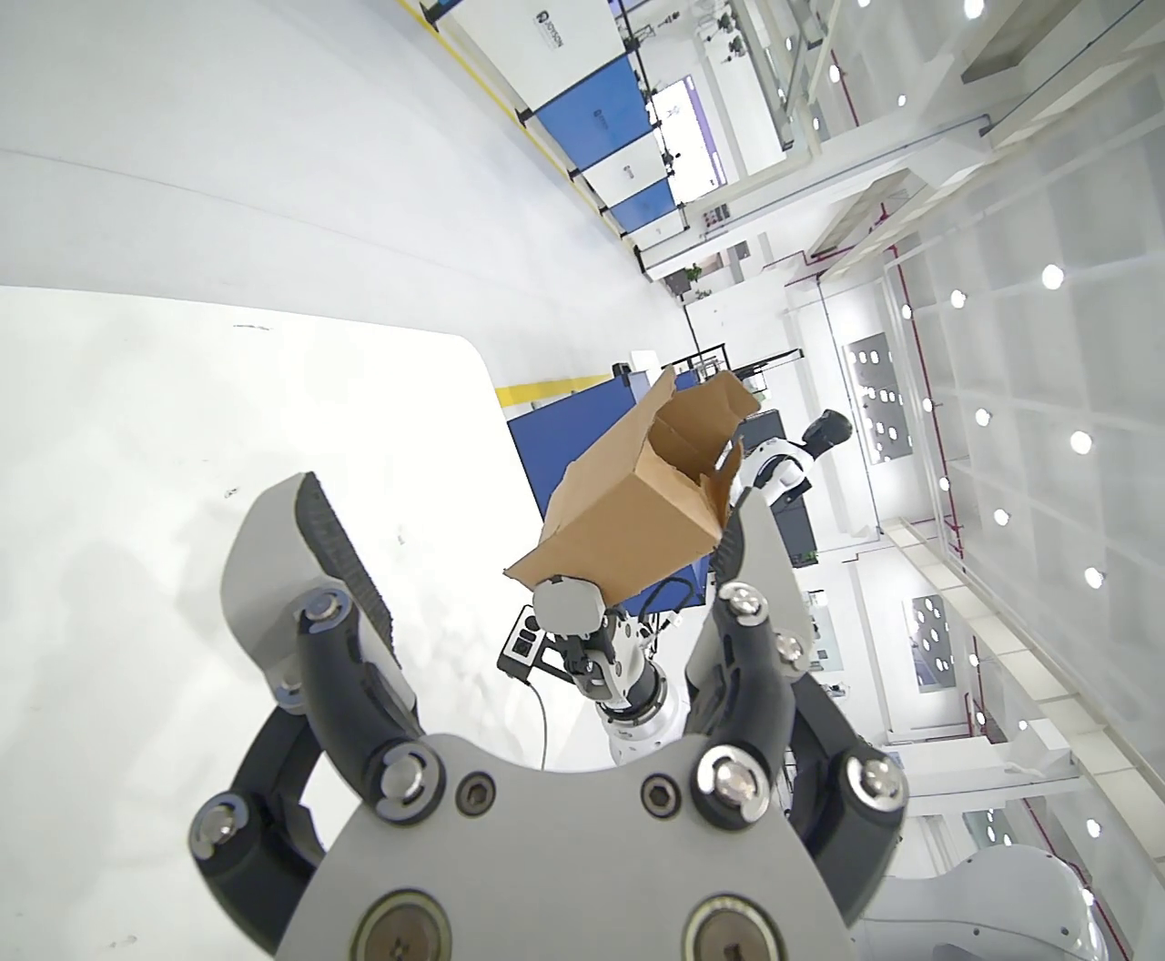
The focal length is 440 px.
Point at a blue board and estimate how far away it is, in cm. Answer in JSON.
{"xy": [601, 115], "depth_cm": 398.0}
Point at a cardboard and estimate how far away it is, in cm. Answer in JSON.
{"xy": [641, 505], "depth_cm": 26.3}
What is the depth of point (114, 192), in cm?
85.3
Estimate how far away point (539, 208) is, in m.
3.525
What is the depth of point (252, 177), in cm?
119.5
